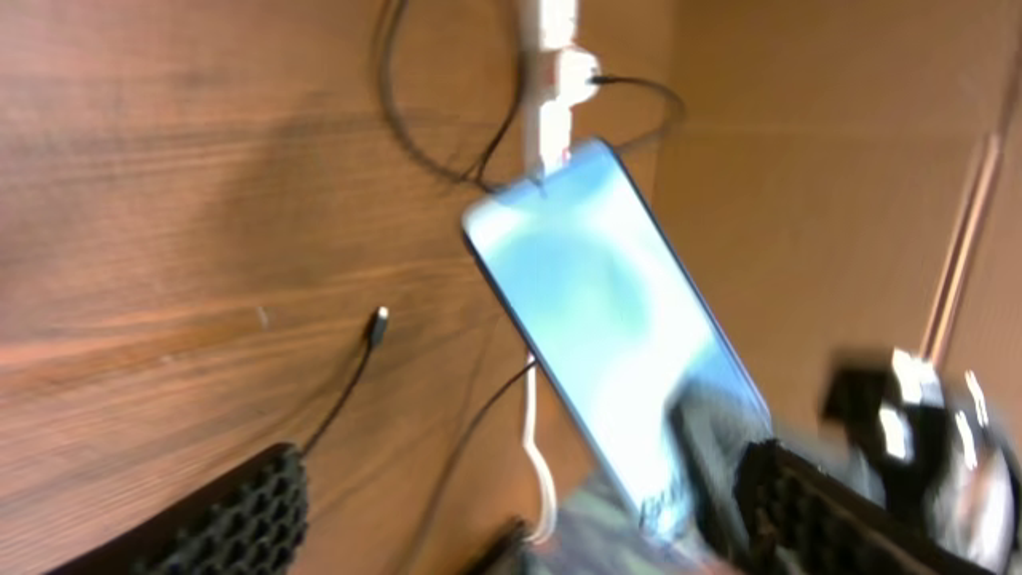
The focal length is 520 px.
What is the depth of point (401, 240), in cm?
41.1
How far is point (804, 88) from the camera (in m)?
0.775
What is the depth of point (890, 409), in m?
0.234
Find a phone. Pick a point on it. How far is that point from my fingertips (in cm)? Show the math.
Where the fingertips would meet: at (507, 472), depth ≈ 9.5 cm
Phone: at (591, 281), depth ≈ 21.4 cm
Forward = object depth - fingertip depth = 21.4 - 9.5 = 11.9 cm
Right of the fingertips ≈ 3.4 cm
Down from the fingertips ≈ -3.6 cm
Distance = sqrt(forward^2 + right^2 + down^2) = sqrt(11.9^2 + 3.4^2 + (-3.6)^2) = 12.9 cm
